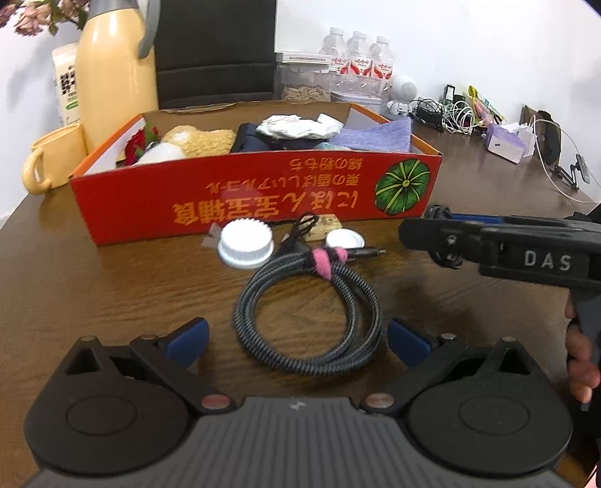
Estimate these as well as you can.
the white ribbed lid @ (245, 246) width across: 40 millimetres
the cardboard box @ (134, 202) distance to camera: 191 millimetres
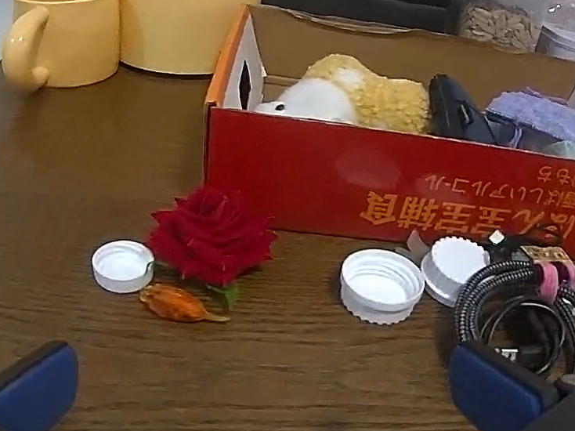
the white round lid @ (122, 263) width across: 30 millimetres
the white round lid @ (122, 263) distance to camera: 278 millimetres
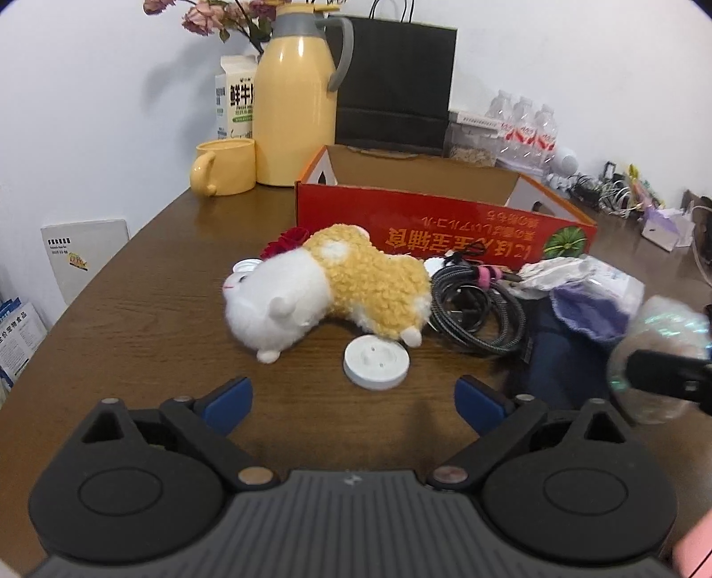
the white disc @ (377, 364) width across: 40 millimetres
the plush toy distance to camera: 212 millimetres
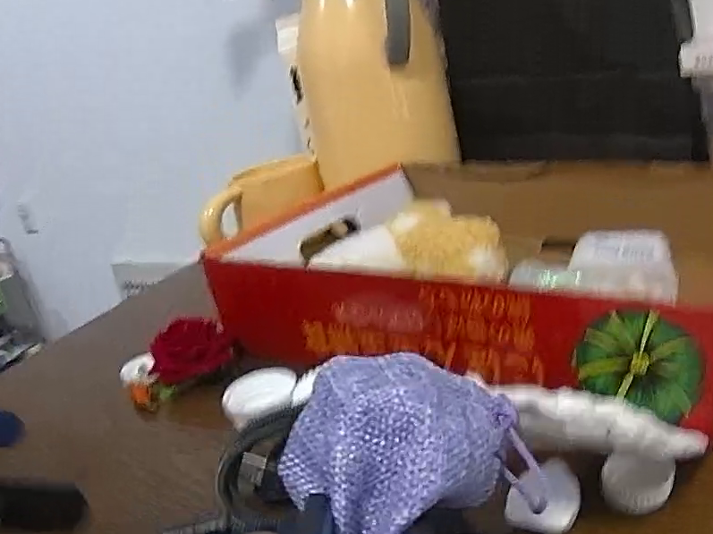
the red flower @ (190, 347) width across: 50 millimetres
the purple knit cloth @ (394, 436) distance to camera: 128 millimetres
